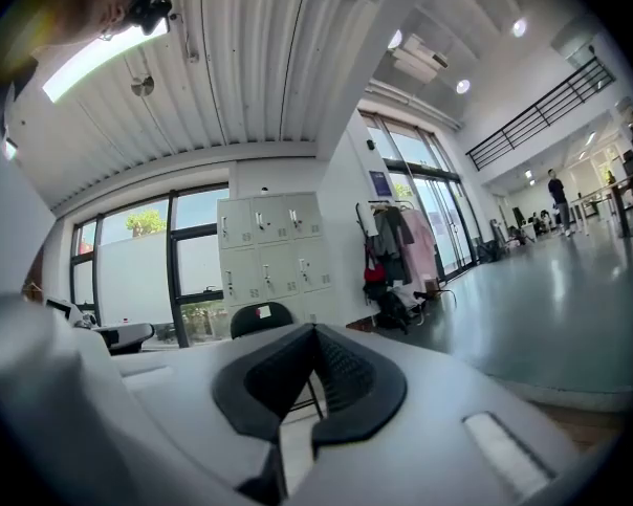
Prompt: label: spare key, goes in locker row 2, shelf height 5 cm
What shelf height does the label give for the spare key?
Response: The label gives a shelf height of 5 cm.

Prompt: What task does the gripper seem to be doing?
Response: No clear task is going on, as the gripper doesn't appear to be holding anything and just faces a large room.

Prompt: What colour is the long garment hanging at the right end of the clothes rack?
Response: The long garment at the right end of the rack is pink.

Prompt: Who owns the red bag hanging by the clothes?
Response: I can't tell who owns the red bag from a photo.

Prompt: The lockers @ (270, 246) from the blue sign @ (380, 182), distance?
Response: 203cm

